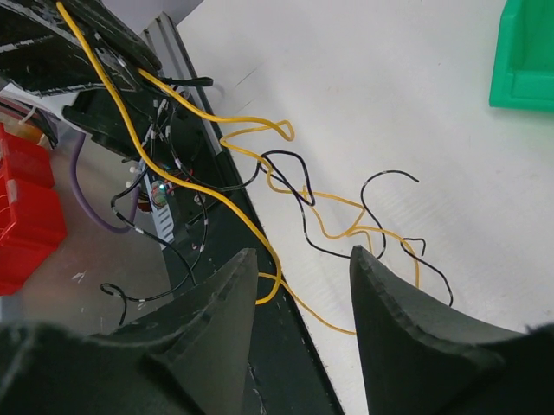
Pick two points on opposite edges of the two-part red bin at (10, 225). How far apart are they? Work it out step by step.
Real span ~ 25.6 cm
Edges: (5, 132), (13, 293)
Span in the image = sqrt((13 - 5)**2 + (293 - 132)**2) = 161 px
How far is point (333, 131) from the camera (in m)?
0.394
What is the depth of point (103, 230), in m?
0.522
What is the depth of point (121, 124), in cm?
38.5
